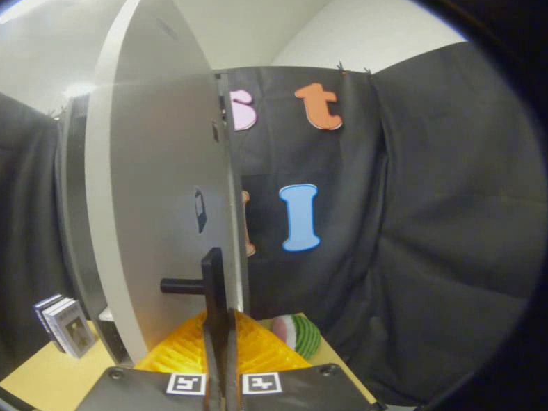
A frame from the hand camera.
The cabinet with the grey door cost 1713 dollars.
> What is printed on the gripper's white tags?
Black square marker patterns
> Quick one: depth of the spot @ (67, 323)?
About 43 centimeters.
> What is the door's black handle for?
It is used to pull the door open or push it shut.
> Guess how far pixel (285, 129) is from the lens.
About 92 centimeters.
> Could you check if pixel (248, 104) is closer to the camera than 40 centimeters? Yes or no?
No.
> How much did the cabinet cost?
The cabinet cost 1713 dollars.
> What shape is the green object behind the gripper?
Round
